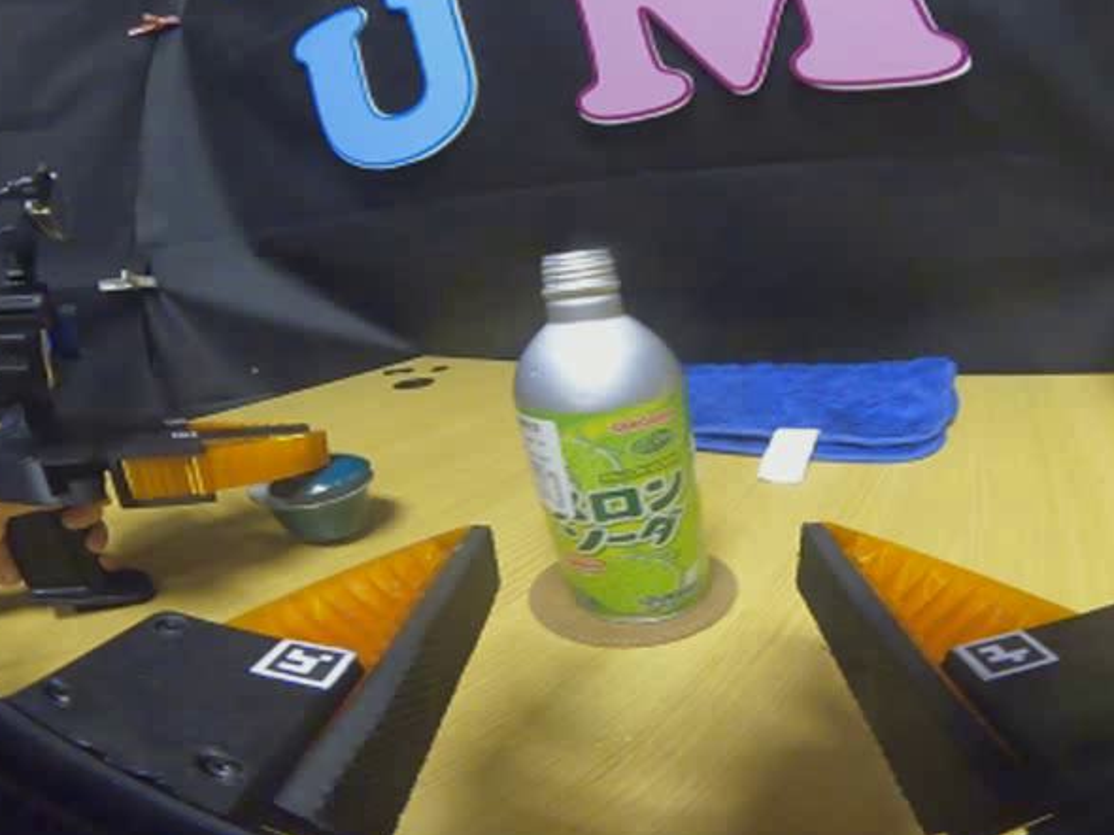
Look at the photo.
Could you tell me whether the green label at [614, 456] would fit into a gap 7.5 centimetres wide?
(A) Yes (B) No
(A)
